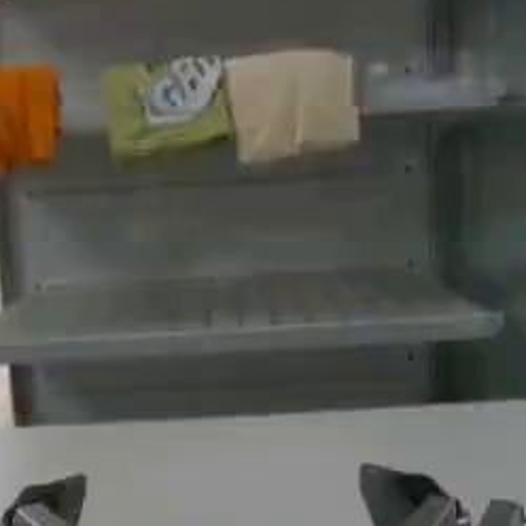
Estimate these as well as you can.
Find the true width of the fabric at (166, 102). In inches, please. around 7.1 in
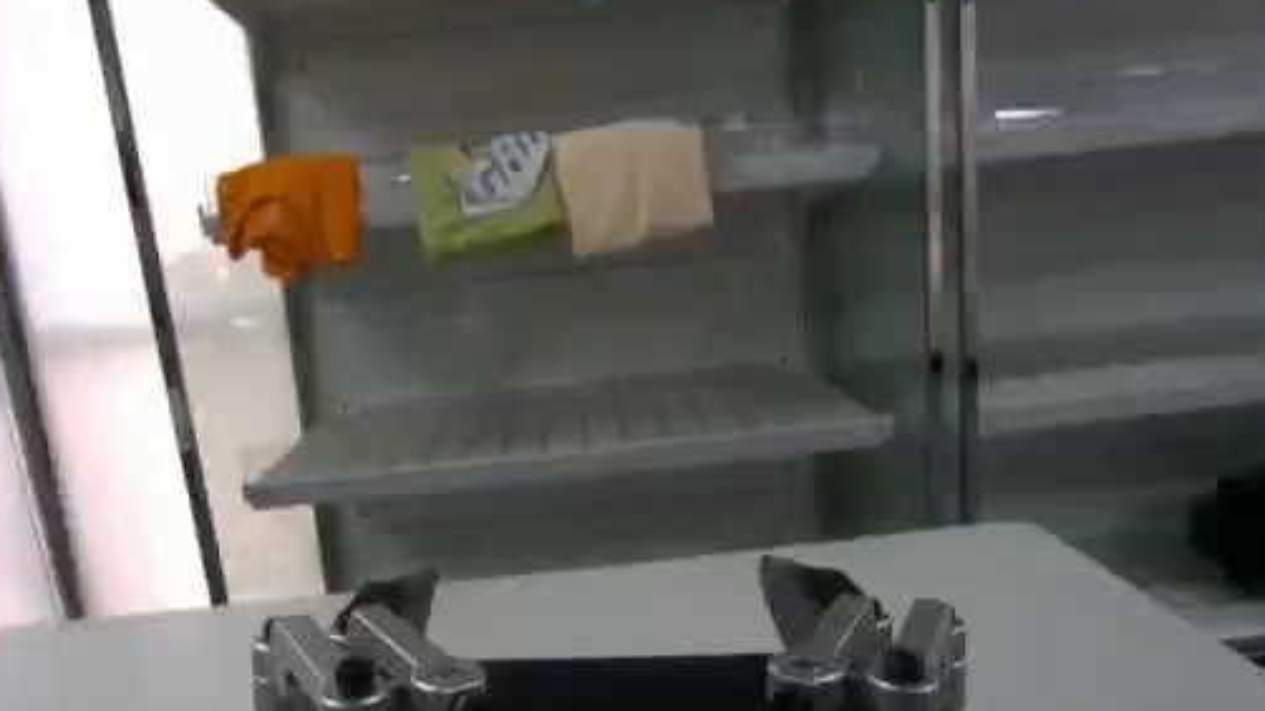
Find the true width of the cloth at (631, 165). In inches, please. around 7.5 in
